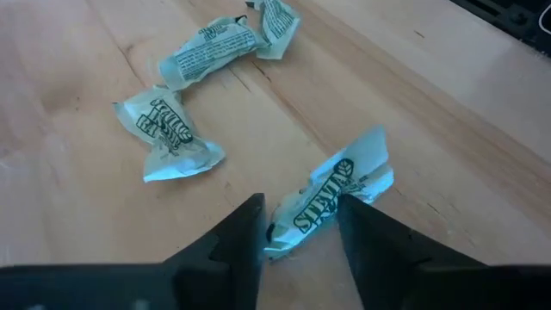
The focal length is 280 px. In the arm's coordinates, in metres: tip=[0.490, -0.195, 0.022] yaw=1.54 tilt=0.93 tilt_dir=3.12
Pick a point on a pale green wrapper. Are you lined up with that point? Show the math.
Pale green wrapper: pixel (331, 194)
Spot straight below the gripper: (303, 206)
Error right in the image ≈ 0.010 m
Error up in the image ≈ 0.000 m
Image right, in the arm's axes = (cos(yaw), sin(yaw)) = (cos(1.54), sin(1.54)) = (0.031, 1.000)
Image up, in the arm's axes = (-sin(yaw), cos(yaw)) = (-1.000, 0.031)
Move = error right · image right + error up · image up = 0.010 · (0.031, 1.000) + 0.000 · (-1.000, 0.031) = (0.000, 0.010) m
New position = tip + move = (0.490, -0.195) + (0.000, 0.010) = (0.490, -0.185) m
Length of the move = √(0.000² + 0.010²) = 0.010 m
Lined up (within 0.02 m)? 0.010 < 0.02, so yes
